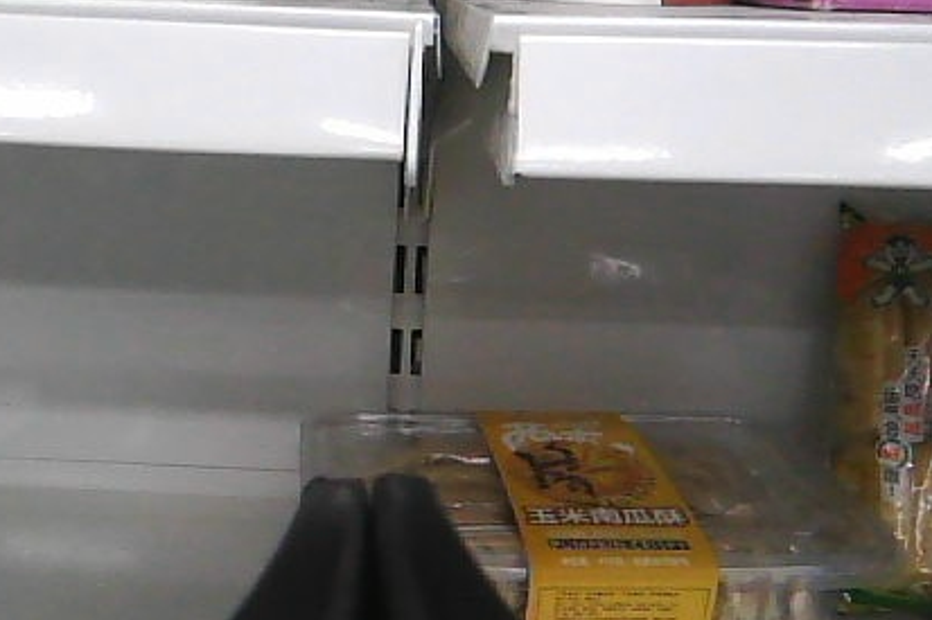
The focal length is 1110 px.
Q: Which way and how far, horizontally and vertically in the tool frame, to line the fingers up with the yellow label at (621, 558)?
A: Right by 10.1 cm; down by 18.1 cm
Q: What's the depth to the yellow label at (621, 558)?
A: 42.6 cm
